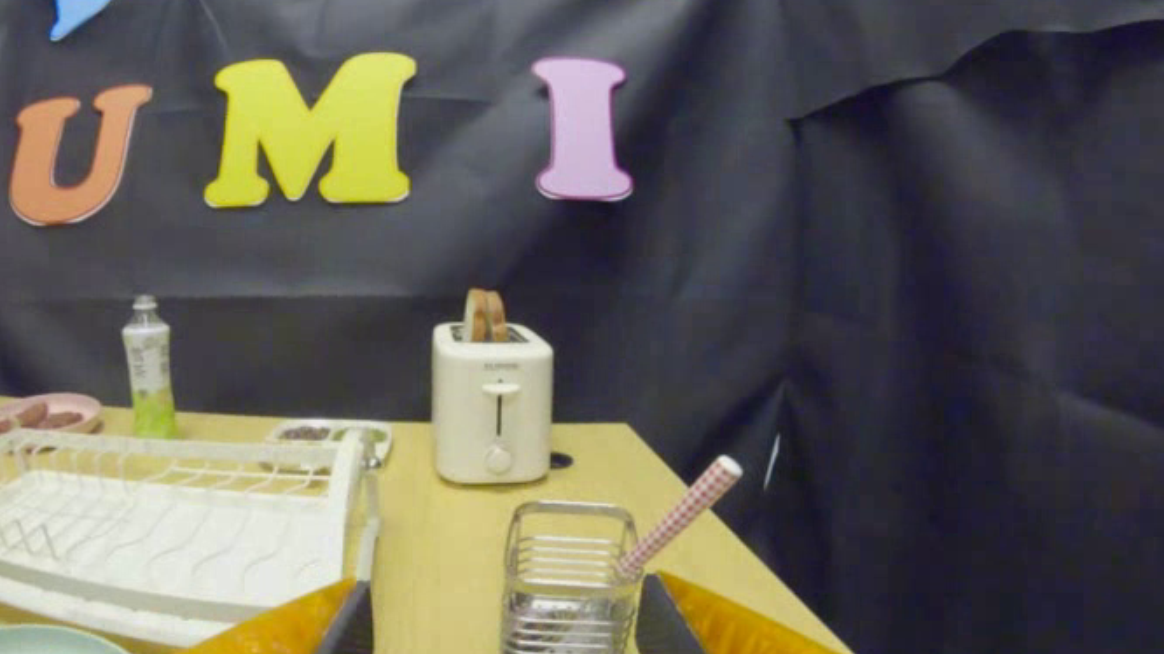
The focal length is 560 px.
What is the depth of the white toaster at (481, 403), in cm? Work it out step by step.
Actual size ≈ 12.2 cm
Opposite edges: (432, 403), (551, 403)
Size in the image = 551 - 432 = 119 px
Distance = focal length × actual size / size in the image = 560 × 12.2 / 119 = 57.4 cm
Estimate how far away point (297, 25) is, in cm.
75.8
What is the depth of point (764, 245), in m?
0.95
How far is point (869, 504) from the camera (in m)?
0.69
